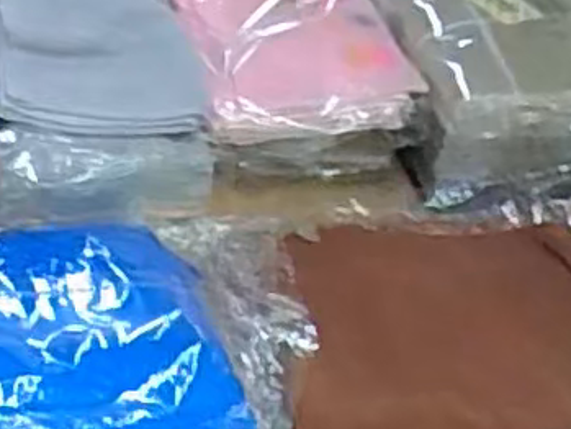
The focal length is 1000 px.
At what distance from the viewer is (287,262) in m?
0.756

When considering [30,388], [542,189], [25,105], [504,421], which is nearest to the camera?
[30,388]

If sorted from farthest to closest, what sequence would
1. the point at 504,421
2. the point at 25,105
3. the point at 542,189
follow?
the point at 542,189 > the point at 25,105 > the point at 504,421

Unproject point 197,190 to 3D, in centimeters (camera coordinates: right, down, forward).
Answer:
(-7.1, -1.9, 79.9)

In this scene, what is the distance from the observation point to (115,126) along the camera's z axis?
0.785 m

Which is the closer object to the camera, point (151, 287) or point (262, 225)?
point (151, 287)

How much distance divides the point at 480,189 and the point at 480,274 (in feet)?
0.286

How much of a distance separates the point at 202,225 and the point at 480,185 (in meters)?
0.230

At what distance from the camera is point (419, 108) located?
853 millimetres

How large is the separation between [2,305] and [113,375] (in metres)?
0.095

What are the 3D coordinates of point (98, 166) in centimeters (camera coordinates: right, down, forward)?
(-14.0, -3.6, 74.3)

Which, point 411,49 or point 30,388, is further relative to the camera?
point 411,49

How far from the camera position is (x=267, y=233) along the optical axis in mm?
796

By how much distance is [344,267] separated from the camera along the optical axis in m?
0.790

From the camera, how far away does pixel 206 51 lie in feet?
2.834

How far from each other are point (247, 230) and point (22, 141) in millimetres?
192

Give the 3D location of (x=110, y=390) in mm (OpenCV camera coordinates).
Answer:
(-109, 110, 615)

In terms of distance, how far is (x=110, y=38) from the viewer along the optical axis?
2.762 feet

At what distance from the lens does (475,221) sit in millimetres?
846

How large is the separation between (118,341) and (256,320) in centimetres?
10.9

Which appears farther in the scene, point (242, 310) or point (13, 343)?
point (242, 310)

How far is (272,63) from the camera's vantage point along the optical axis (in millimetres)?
843

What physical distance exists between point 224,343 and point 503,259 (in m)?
0.245
